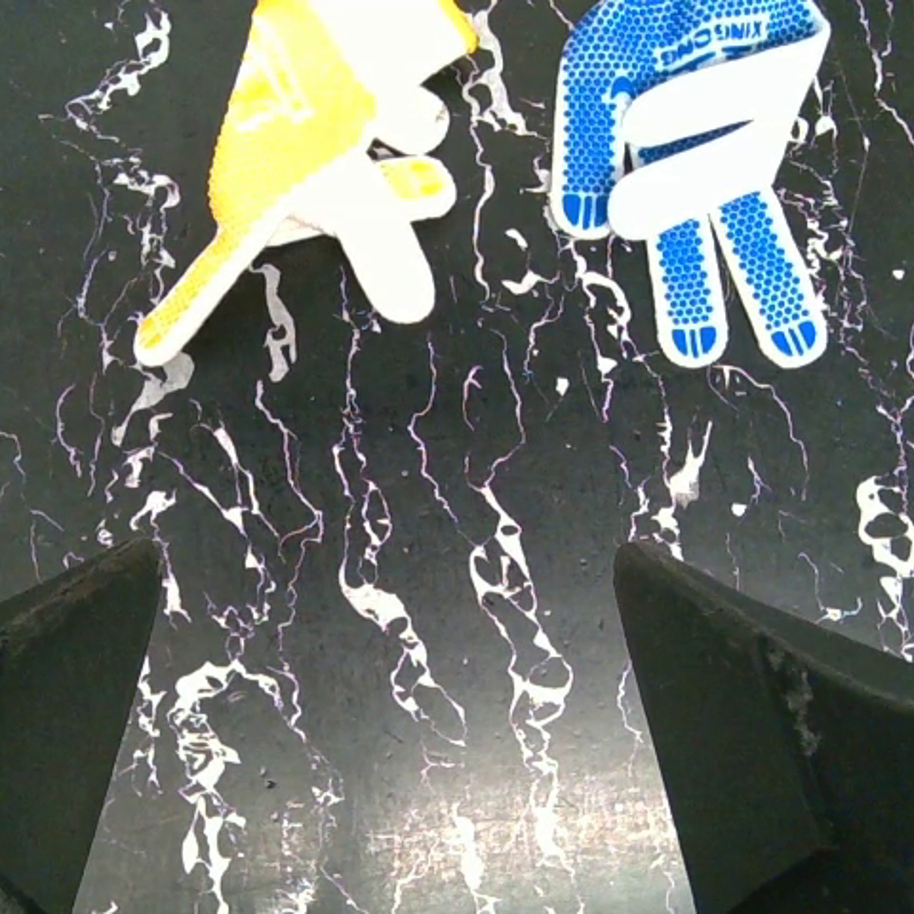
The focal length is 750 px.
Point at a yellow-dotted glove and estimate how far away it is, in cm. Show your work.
Location: (334, 71)
Opposite edges: (214, 165), (443, 211)
Size in pixels = √((443 − 214)² + (211 − 165)²) = 234 px
Physical size ≈ 9.7 cm
Distance from the camera = focal length × physical size ÷ size in pixels = 750 × 9.7 ÷ 234 = 31.1 cm
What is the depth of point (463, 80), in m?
0.335
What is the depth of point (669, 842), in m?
0.303
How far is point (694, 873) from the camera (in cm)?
11.2
